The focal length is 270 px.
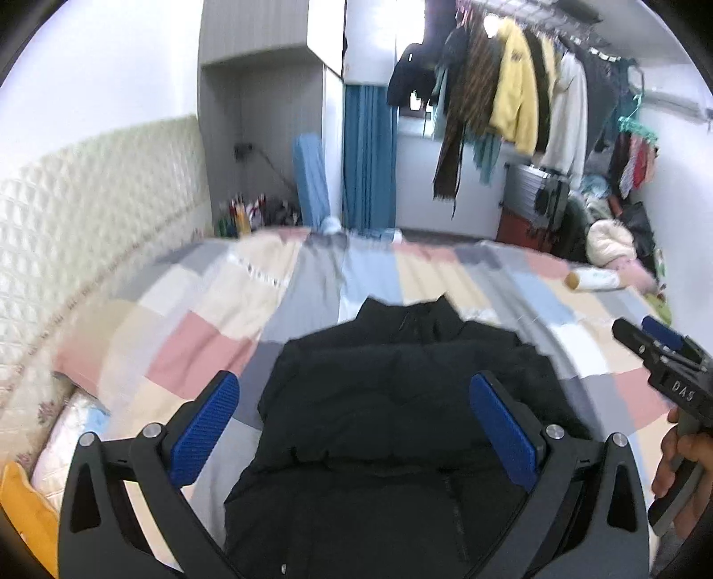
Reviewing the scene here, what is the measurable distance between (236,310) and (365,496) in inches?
17.64

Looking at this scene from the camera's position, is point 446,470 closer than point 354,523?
No

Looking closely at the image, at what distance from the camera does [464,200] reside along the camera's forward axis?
2.02 m

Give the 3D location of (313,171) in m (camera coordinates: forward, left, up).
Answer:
(0.993, 0.157, 0.476)

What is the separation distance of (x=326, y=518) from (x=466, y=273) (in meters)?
0.69

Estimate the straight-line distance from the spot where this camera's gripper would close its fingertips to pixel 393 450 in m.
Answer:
0.19

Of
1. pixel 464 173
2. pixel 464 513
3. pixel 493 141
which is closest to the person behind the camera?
pixel 464 513

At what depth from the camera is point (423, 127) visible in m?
1.67

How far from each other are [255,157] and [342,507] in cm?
137.1

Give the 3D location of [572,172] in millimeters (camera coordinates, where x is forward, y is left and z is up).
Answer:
(954, -1106, 609)

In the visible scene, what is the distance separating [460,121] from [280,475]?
1430 millimetres

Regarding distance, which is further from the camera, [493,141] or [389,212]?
[389,212]

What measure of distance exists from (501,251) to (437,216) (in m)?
1.38

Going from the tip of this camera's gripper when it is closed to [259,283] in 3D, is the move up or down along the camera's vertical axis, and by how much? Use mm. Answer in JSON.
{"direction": "up", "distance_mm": 57}

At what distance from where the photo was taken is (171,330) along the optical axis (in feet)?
1.44

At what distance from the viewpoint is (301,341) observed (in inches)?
17.97

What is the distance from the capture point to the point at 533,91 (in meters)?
0.75

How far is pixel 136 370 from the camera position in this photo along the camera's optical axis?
357 millimetres

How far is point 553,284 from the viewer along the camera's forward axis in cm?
71.4

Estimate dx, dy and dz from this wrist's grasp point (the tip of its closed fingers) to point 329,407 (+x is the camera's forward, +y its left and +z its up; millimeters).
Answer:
(164, 27, -96)

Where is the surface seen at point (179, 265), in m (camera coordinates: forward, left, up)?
(0.591, 0.435, 0.071)

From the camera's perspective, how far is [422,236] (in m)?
2.20

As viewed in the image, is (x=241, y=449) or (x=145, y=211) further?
(x=145, y=211)

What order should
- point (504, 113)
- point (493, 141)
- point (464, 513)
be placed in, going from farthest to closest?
1. point (493, 141)
2. point (504, 113)
3. point (464, 513)

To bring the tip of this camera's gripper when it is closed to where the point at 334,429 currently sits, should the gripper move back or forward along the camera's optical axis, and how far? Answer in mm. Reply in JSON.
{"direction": "forward", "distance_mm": 141}

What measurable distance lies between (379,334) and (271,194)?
1058 millimetres

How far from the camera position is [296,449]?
10.59 inches
